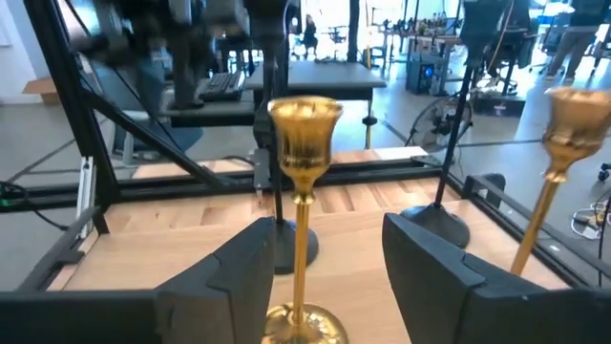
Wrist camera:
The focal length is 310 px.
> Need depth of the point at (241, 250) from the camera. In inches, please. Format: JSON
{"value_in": 2.9}
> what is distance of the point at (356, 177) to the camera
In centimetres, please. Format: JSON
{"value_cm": 69.1}
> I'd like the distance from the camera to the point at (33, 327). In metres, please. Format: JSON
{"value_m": 0.035}
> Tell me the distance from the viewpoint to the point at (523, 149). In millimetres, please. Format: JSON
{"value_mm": 2902}
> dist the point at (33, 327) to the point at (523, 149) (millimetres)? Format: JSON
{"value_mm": 3584}
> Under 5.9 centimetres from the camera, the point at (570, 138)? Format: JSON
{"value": false}
